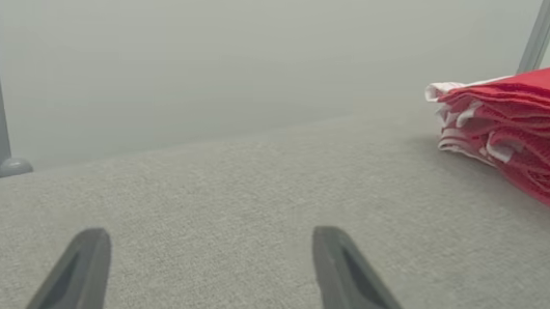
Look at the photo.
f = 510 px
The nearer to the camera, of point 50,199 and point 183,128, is point 50,199.
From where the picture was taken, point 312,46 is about 30.9 in away.
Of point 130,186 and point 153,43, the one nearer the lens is point 130,186.
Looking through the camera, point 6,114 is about 22.8 in away.
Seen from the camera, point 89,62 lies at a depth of 23.9 in.
